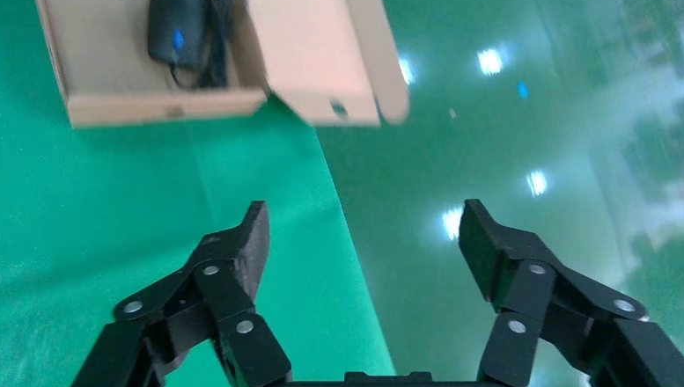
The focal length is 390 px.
What's the length of the vector from the box near column 165, row 105 to the mouse near column 177, row 26 in cm?
9.1
What's nearer the camera in this picture, the box near column 165, row 105 or the spot at pixel column 377, row 47?
box near column 165, row 105
For the log: distance between the spot at pixel column 82, row 102 and the spot at pixel column 377, row 47 in cm?
38.4
I'd like the distance from the camera to the mouse near column 177, row 26. Give it in cm.
39.3
From the spot at pixel column 143, row 33, how far is the spot at pixel column 160, row 227 in cm?
20.2
How far off is the spot at pixel column 82, row 102 from whoever took this picture in cm?
32.3
Depth to the spot at pixel column 160, row 227, please. Give it in cm.
36.8
Estimate depth: the spot at pixel column 259, row 99. Give it in cm.
42.4
